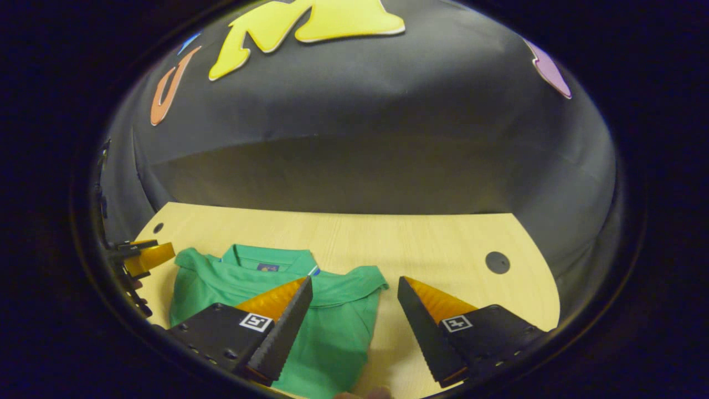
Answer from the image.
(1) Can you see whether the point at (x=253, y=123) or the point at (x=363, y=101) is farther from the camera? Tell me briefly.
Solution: The point at (x=253, y=123) is the farther one.
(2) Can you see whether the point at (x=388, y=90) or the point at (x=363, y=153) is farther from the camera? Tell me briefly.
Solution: The point at (x=363, y=153) is the farther one.
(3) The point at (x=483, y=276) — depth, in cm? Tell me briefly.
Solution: The point at (x=483, y=276) sits about 19.6 cm away.
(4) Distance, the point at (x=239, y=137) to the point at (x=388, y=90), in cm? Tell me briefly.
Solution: Just about 23.5 cm.
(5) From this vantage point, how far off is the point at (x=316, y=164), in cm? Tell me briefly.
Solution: Estimated at 25.3 cm.
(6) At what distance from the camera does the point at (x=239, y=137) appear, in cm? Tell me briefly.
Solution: The depth is 22.0 cm.
